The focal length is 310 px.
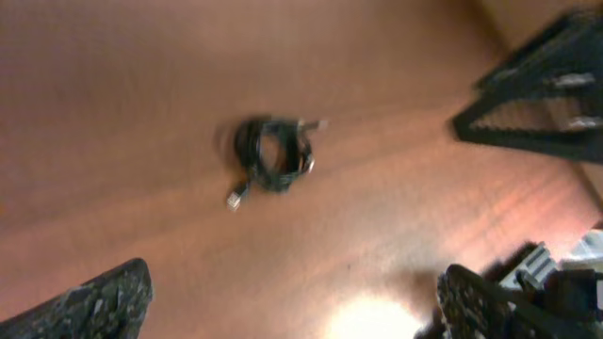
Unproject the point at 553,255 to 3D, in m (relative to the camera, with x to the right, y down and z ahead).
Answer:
(0.510, 0.174, 0.614)

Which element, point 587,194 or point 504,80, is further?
point 587,194

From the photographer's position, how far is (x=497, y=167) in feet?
2.098

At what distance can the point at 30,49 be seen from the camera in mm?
351

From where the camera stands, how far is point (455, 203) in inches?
21.63

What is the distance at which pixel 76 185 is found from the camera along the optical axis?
0.323 m

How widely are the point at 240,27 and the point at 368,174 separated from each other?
1.024ft

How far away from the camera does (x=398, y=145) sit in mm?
540

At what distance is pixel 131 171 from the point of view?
1.146ft

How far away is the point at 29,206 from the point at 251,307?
250mm

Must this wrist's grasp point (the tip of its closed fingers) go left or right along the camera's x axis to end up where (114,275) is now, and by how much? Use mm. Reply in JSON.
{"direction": "left", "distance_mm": 47}

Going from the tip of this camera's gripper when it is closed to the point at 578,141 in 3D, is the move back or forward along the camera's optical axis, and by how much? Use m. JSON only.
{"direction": "forward", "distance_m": 0.050}

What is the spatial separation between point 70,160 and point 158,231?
0.397 ft

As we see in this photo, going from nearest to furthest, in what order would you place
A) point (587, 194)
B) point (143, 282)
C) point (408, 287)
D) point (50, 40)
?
point (143, 282) < point (50, 40) < point (408, 287) < point (587, 194)

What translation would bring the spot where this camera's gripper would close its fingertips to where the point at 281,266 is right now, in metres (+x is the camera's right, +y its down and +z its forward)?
(-0.025, 0.087, 0.287)

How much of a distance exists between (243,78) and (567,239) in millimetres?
747

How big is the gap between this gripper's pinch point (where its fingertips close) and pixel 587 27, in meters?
0.156

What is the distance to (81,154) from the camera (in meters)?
0.334

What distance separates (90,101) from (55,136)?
0.183ft

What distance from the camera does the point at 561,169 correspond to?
74.2 cm

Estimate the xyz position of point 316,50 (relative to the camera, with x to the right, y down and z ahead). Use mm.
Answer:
(24, -211, 539)

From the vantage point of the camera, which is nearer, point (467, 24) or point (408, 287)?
point (408, 287)

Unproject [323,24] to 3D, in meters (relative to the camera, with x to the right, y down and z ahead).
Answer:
(0.040, -0.272, 0.571)

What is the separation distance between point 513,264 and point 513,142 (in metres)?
0.509

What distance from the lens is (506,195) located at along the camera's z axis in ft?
2.030

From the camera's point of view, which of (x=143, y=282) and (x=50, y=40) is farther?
(x=50, y=40)

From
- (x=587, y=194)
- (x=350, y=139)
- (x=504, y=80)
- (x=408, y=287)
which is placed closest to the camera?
(x=504, y=80)
